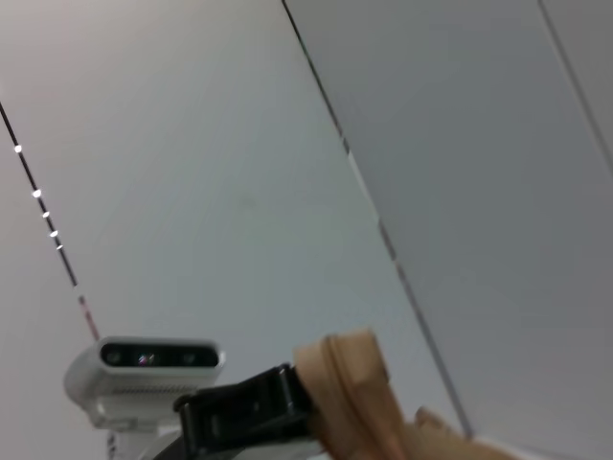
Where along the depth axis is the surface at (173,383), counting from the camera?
Around 38.7 centimeters.
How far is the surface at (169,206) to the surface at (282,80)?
Around 24.6 centimeters.
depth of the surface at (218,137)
Around 79.9 centimeters.
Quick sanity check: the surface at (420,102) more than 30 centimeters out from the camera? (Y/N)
Y.
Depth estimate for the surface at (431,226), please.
Around 75.4 centimeters.
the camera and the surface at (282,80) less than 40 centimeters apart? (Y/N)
N.
